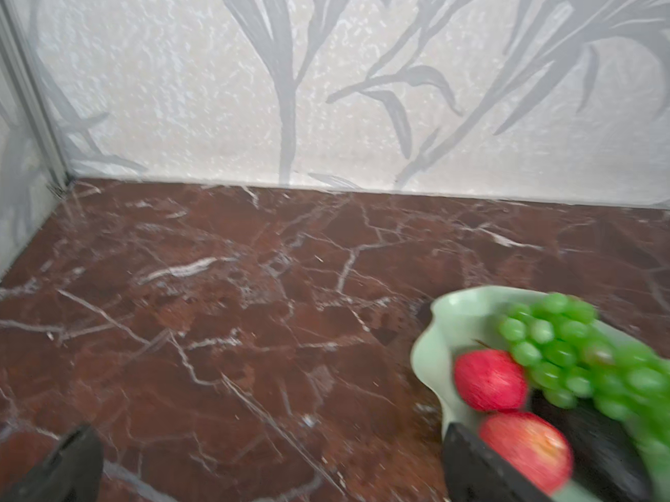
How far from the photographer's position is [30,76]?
421 mm

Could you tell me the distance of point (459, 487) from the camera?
93 mm

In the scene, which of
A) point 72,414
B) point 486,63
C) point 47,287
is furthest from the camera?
point 486,63

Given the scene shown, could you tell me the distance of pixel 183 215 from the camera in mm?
483

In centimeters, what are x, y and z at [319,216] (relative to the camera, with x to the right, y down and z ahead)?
(-2.8, -5.0, 53.3)

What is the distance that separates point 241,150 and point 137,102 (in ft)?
0.574

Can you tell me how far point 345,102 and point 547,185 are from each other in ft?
1.298

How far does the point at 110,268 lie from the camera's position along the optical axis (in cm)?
39.1

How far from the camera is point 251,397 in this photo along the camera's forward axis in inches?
12.64

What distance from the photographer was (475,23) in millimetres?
507

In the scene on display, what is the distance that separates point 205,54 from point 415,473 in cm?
52.9

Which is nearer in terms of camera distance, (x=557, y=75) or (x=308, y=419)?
(x=308, y=419)

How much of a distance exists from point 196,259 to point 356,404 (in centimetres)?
25.3

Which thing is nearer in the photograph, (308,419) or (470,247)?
(308,419)

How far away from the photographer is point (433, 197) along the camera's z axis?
24.29 inches

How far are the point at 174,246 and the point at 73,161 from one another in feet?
0.939

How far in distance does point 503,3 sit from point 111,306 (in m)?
0.610

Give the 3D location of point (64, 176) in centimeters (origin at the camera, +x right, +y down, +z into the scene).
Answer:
(-46.2, -12.0, 51.2)

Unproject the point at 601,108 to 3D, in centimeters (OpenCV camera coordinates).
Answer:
(39.7, -20.5, 61.3)

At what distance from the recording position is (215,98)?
1.654 ft

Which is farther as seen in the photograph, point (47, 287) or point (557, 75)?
point (557, 75)

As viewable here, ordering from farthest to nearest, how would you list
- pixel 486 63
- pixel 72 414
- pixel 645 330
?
pixel 486 63 > pixel 645 330 > pixel 72 414

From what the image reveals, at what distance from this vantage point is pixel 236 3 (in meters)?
0.437
